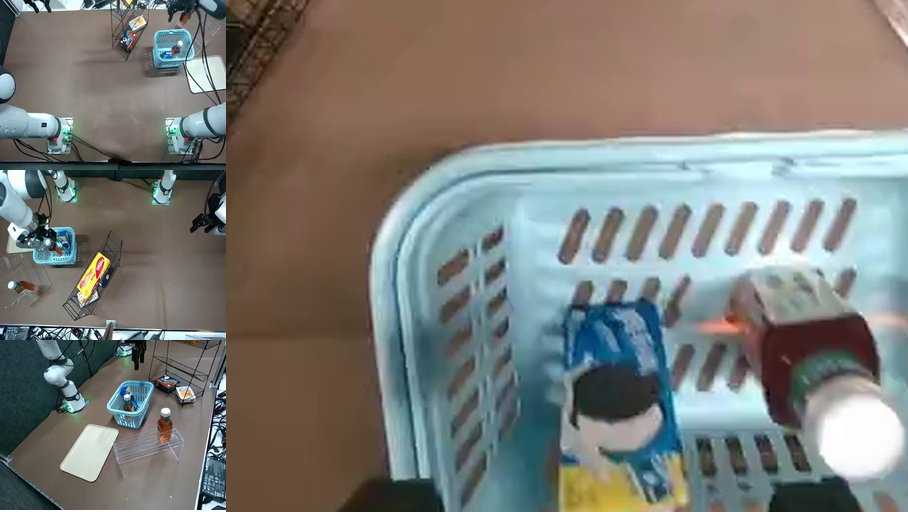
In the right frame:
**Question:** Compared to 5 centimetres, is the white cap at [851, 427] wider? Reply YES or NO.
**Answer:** NO

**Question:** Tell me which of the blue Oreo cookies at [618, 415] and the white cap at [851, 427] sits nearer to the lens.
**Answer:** white cap

